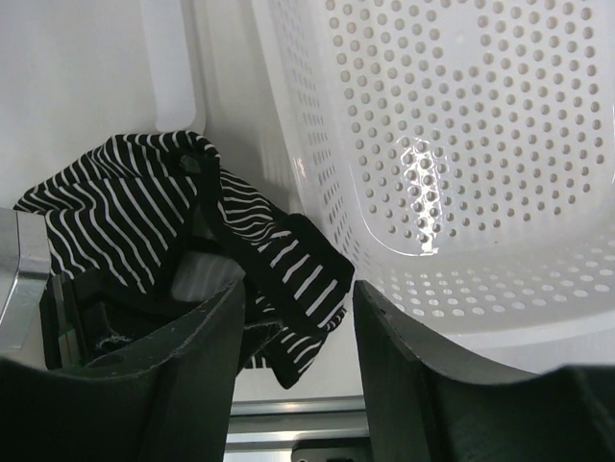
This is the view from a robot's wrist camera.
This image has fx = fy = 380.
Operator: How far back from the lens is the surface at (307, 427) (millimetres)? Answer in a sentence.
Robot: Along the camera's viewing axis, the surface at (307, 427) is 325 millimeters out.
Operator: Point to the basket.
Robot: (461, 144)
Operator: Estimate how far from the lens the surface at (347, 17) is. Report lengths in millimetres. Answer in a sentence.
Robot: Seen from the camera, the surface at (347, 17) lies at a depth of 257 millimeters.
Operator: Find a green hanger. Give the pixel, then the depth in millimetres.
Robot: I can't see the green hanger here.
